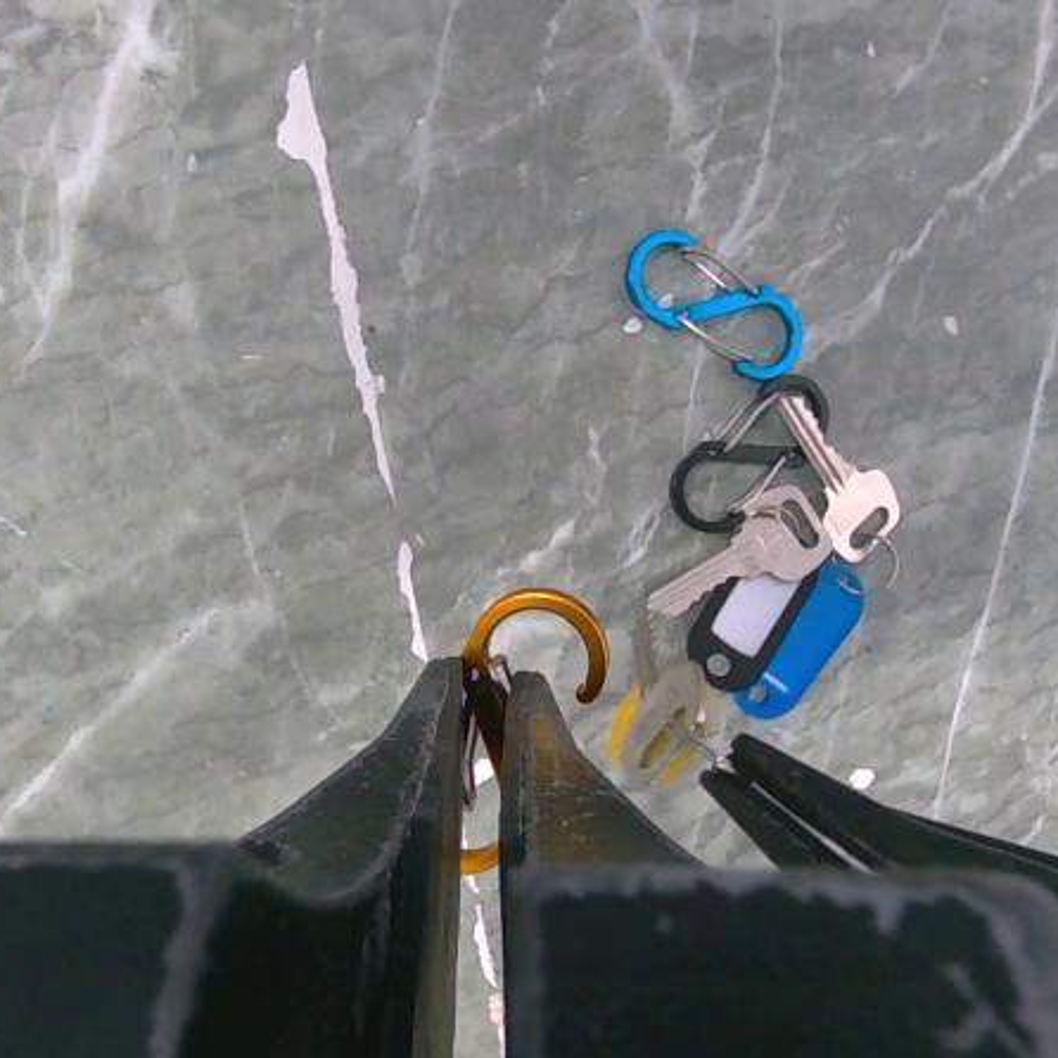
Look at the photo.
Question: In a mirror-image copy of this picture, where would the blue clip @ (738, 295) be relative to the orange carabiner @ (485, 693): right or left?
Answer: left

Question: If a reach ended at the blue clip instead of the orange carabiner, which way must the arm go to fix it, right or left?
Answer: left

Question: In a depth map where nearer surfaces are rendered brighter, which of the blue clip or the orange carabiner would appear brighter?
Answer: the orange carabiner

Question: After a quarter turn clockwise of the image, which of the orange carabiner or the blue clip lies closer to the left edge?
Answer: the orange carabiner

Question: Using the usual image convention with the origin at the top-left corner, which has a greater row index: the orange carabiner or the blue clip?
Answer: the orange carabiner

